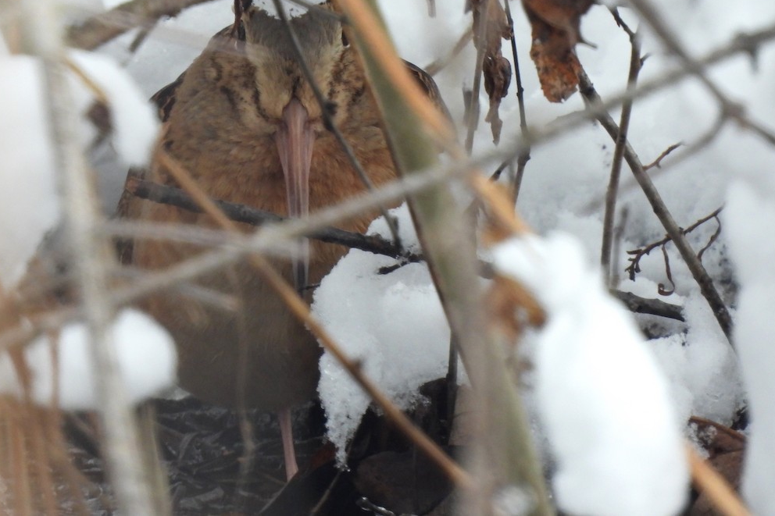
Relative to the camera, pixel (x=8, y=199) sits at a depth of 40.1 centimetres.
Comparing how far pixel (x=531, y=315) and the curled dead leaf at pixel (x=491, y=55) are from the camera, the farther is the curled dead leaf at pixel (x=491, y=55).
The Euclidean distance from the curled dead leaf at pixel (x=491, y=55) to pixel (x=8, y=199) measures 21.0 centimetres.
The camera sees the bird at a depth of 63.9 centimetres.
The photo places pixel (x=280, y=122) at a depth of 62.6 centimetres.
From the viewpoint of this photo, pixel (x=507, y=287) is 35.9 centimetres away.
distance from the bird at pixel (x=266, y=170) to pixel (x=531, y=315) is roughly 28.7 centimetres
